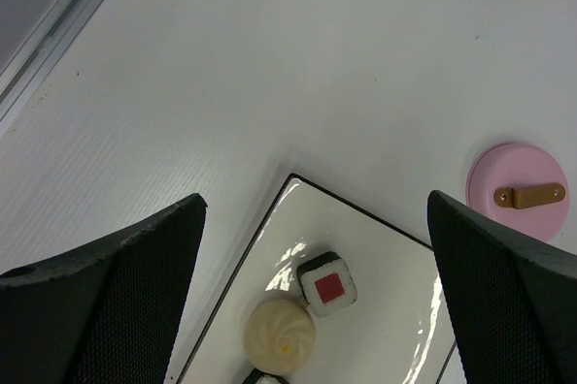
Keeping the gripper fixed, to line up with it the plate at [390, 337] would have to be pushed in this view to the left.
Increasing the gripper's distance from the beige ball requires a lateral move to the right.
